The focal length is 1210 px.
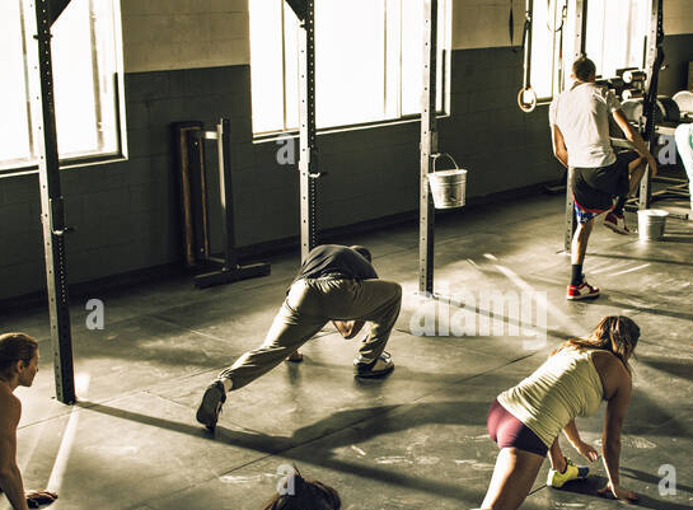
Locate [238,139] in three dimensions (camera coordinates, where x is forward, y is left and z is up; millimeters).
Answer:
(10581, 900, 969)

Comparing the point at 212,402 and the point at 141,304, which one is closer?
the point at 212,402

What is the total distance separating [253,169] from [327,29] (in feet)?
5.28

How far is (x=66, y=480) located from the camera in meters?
6.31

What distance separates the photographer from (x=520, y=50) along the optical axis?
13.4 meters

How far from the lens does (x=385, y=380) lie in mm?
7750

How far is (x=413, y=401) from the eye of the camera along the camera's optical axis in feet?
24.1

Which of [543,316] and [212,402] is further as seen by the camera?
[543,316]

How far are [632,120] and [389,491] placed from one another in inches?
259

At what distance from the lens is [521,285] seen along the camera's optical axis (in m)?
9.96

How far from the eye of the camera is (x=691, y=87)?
1564cm

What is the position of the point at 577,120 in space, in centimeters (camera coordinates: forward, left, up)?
(956, -183, 106)

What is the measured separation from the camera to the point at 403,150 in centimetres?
1212

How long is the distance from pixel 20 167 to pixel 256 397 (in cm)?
286

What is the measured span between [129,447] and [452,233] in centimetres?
584

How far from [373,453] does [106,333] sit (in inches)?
116

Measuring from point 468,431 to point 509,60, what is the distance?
23.4ft

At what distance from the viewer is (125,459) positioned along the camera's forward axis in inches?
258

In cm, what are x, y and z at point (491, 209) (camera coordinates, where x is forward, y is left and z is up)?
(1307, -157, 49)

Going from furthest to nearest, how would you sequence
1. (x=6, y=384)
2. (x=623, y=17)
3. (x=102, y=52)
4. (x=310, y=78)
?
(x=623, y=17), (x=102, y=52), (x=310, y=78), (x=6, y=384)

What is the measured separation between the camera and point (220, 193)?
10351mm

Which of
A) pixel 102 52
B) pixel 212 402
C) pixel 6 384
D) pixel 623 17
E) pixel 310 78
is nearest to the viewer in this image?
pixel 6 384
